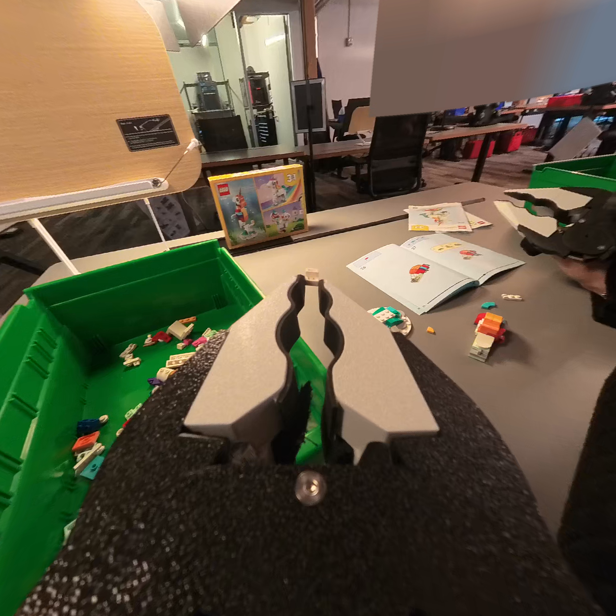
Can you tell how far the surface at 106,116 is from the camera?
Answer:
approx. 0.350 m
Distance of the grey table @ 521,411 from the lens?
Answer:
approx. 0.238 m
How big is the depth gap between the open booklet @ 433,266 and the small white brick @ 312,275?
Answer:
approx. 0.271 m
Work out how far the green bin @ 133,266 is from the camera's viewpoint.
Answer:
approx. 0.321 m
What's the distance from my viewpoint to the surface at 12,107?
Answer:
approx. 0.310 m
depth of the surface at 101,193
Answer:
approx. 0.350 m
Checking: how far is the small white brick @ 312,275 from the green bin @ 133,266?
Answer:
approx. 0.281 m
